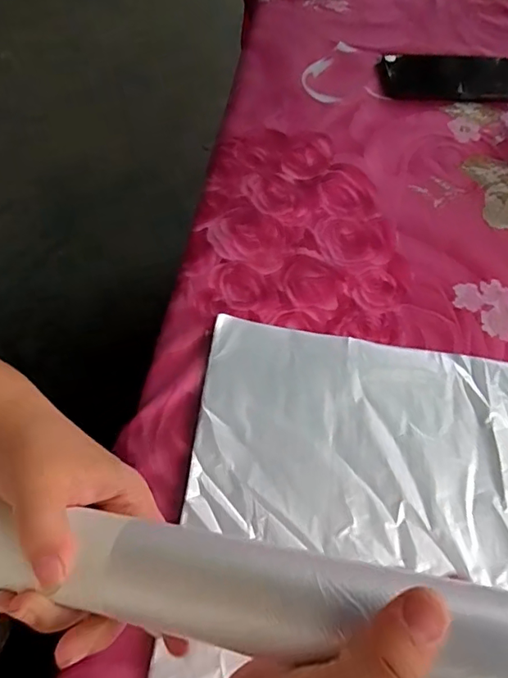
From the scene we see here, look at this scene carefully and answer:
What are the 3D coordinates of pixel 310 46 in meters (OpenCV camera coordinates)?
(0.069, -0.359, 0.599)

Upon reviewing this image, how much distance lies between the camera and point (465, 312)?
449mm

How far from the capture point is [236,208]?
0.491 meters

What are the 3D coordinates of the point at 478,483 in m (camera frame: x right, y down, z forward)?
(0.163, 0.104, 0.380)

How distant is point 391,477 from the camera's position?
0.377m

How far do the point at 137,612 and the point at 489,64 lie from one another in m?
0.660

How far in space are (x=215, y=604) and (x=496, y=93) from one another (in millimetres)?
601

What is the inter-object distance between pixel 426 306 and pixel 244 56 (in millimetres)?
389

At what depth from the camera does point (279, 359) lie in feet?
1.339

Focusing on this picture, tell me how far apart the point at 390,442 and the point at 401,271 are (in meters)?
0.161

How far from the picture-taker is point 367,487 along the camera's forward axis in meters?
0.375

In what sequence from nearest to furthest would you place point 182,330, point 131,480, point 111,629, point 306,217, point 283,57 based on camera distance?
1. point 111,629
2. point 131,480
3. point 182,330
4. point 306,217
5. point 283,57

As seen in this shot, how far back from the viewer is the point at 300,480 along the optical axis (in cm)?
37.0

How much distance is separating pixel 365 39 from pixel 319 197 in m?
0.269

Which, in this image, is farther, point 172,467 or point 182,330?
point 182,330

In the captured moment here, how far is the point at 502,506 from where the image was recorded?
1.223 feet

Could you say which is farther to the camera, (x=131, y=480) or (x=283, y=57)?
(x=283, y=57)

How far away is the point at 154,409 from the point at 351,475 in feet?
0.512

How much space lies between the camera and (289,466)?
373 mm

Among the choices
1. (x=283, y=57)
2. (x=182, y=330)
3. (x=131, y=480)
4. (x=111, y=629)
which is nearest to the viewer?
(x=111, y=629)

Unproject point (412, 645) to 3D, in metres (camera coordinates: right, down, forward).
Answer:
(0.051, 0.098, 0.170)

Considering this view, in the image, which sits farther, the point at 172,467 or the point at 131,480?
the point at 172,467

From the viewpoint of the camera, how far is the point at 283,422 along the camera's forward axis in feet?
1.277
